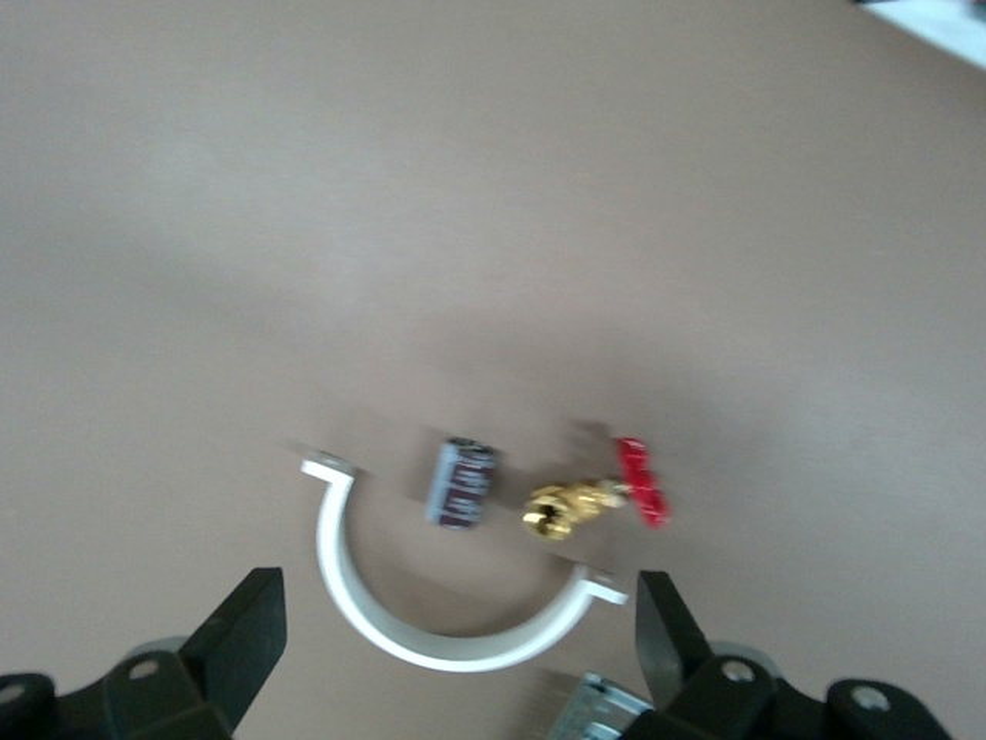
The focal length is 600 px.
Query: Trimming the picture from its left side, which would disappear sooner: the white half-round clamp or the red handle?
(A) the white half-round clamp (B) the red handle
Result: (A) the white half-round clamp
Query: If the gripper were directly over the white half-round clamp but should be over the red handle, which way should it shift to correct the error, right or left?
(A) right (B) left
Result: (A) right
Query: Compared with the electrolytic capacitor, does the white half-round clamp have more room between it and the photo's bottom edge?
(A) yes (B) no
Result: (B) no
